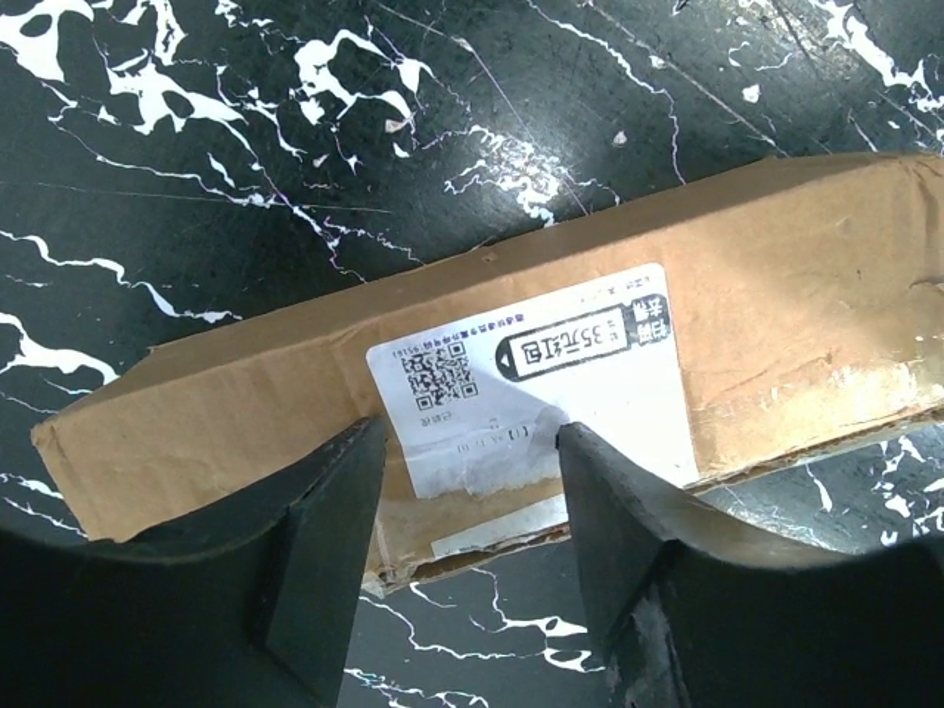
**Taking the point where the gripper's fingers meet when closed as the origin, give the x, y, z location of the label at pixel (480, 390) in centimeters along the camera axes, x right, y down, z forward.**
(0.3, -1.2, -0.5)

